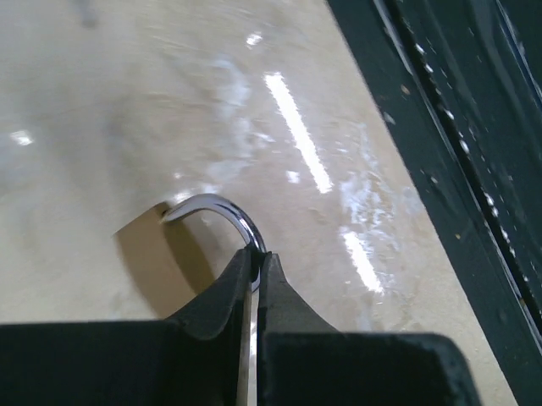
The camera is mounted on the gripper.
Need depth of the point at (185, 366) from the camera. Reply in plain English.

Maybe 4.3 cm.

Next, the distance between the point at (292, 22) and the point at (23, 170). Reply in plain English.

~19.2 cm

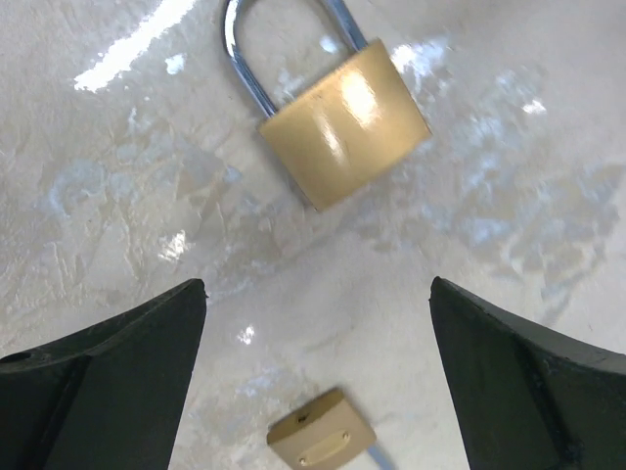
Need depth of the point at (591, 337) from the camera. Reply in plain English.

Maybe 26.9 cm.

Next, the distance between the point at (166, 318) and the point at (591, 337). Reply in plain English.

~28.8 cm

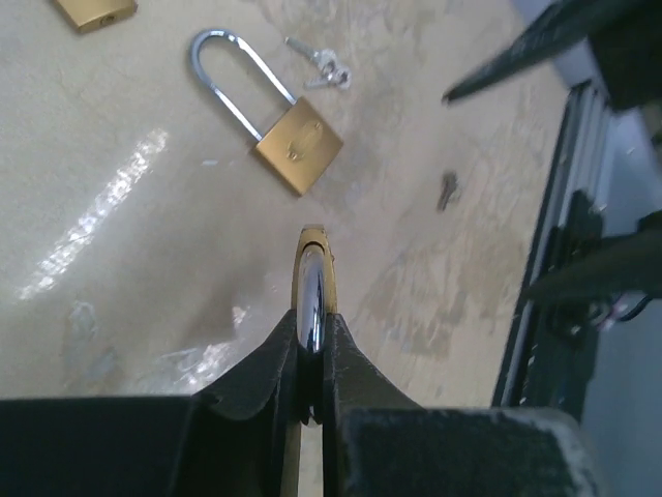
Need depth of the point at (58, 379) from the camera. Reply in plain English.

Maybe 19.2 cm.

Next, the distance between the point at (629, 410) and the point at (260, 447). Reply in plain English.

~63.5 cm

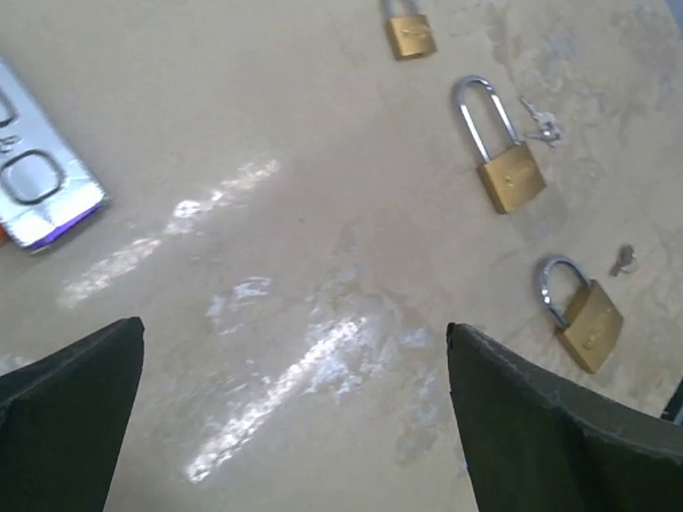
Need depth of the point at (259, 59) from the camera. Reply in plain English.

Maybe 35.0 cm.

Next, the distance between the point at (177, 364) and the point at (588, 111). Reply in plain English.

~45.3 cm

